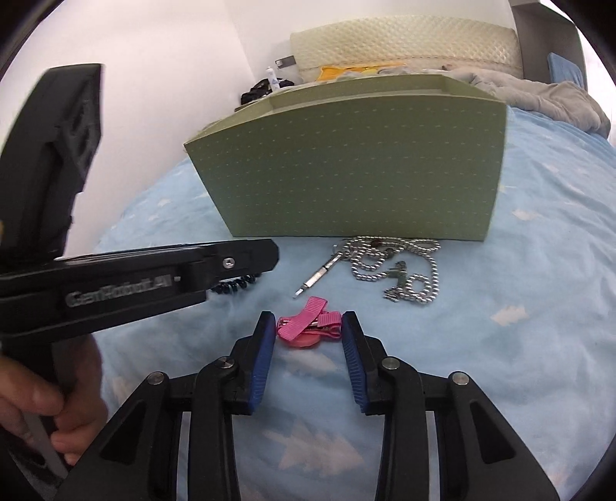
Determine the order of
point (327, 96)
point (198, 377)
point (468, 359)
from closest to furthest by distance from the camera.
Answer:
1. point (198, 377)
2. point (468, 359)
3. point (327, 96)

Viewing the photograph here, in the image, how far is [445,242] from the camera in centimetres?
15.6

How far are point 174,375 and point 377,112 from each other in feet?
0.682

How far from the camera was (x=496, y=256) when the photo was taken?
0.132 metres

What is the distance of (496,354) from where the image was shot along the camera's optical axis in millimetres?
86

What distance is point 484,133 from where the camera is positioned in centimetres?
9.2

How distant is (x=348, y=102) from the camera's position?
110 mm

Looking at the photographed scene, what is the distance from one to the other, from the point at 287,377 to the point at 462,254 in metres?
0.143

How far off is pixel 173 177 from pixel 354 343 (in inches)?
25.17

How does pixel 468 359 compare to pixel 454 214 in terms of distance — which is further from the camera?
pixel 454 214

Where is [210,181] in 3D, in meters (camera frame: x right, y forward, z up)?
(-0.082, 0.186, 0.066)

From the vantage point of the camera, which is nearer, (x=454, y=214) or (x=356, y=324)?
(x=356, y=324)

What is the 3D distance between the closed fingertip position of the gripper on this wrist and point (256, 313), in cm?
4.1

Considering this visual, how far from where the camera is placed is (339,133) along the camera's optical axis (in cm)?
12.6

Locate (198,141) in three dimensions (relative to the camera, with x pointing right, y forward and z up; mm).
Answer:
(-85, 157, 91)

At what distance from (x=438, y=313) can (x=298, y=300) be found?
8.9cm

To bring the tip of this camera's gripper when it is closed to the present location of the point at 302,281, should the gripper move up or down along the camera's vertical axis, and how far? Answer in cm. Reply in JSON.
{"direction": "up", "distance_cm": 1.9}

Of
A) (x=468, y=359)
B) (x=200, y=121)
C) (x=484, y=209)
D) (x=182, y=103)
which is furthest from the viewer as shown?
(x=200, y=121)

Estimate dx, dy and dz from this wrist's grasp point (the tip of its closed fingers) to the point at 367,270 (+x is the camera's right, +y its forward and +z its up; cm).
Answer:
(4.1, 3.0, 2.7)

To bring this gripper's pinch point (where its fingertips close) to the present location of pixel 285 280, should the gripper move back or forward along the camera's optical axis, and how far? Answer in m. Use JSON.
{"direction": "forward", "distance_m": 0.041}

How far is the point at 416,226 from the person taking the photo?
0.522 feet

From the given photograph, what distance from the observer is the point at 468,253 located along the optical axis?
14.3 centimetres

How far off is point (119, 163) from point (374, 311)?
4.067 ft

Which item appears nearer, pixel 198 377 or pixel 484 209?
pixel 198 377

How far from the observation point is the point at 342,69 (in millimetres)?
1208

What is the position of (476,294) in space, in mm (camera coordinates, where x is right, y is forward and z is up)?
(108, 120, -23)

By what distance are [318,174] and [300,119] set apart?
0.133 feet
